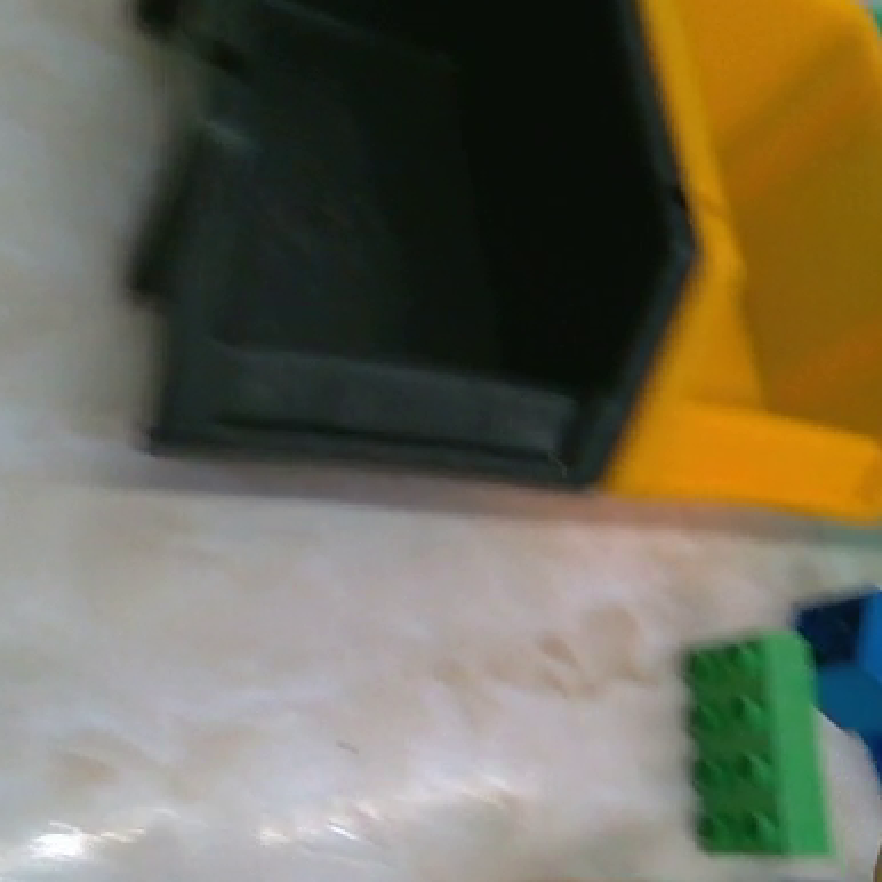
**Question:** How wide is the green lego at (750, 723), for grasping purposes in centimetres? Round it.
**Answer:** 3

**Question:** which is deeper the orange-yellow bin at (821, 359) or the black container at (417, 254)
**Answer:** orange-yellow bin

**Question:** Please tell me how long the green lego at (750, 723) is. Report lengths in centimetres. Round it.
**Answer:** 6

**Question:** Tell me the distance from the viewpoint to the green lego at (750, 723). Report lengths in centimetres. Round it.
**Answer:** 26

